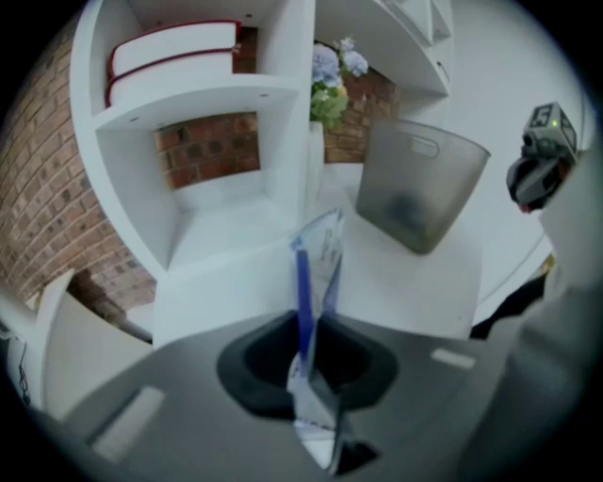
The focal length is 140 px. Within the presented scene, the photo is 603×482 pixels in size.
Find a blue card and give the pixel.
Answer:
(316, 256)

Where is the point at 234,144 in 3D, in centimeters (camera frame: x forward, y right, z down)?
(36.1, -21.1, -29.9)

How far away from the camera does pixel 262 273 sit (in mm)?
214

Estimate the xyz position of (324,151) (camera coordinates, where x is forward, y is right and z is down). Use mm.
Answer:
(528, 90, -377)

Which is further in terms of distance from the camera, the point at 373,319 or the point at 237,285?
the point at 237,285

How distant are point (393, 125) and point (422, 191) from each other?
5.21 inches

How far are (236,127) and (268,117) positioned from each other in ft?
0.582

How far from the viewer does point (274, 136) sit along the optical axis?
0.793 feet

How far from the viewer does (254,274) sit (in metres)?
0.212

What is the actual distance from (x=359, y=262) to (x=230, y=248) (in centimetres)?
23.4

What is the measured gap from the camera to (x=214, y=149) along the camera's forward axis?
1.118 ft

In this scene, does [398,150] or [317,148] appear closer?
[398,150]

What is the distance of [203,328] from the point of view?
143 mm

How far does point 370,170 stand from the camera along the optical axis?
0.279m

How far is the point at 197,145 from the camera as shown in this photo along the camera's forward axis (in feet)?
1.014

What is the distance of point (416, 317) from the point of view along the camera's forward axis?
0.163m

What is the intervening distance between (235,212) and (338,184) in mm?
400

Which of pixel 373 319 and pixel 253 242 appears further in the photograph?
pixel 253 242

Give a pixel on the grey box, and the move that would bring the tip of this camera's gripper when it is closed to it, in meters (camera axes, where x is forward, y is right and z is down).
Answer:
(420, 185), offset (0.094, 0.206, -0.154)
